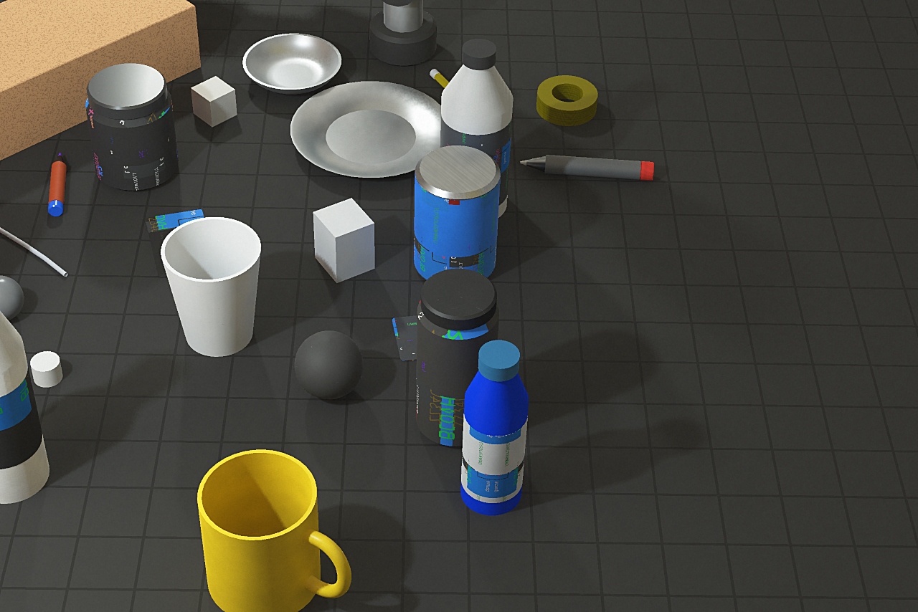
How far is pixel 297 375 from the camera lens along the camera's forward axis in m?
1.361

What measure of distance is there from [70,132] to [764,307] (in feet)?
2.279

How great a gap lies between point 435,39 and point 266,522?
0.664 meters

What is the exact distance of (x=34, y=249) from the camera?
1505 millimetres

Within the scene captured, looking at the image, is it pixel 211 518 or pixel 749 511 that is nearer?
pixel 211 518

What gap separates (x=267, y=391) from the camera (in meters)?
1.388

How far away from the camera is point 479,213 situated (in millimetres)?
1430

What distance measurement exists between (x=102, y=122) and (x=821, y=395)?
2.251 feet

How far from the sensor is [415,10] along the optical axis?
171.0 centimetres

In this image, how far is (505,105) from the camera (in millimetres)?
1480

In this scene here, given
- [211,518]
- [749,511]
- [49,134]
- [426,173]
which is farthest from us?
[49,134]

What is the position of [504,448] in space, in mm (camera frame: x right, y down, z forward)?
(34, 107, 1245)

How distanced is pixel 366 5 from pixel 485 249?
470 millimetres

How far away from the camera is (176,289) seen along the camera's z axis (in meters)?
1.366

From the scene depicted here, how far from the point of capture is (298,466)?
1.205 metres

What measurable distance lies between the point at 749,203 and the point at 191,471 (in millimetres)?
603

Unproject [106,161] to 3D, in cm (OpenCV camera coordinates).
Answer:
(-32.8, -13.5, 155.2)

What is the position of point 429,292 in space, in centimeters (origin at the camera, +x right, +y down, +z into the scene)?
(-2.2, -1.1, 126.8)

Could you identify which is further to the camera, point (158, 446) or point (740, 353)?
point (740, 353)

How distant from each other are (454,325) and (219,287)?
21.5cm

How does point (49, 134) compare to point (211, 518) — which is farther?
point (49, 134)

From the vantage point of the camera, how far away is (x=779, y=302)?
1.486m

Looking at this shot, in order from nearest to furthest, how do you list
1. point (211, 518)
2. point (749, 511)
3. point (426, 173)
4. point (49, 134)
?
point (211, 518)
point (749, 511)
point (426, 173)
point (49, 134)
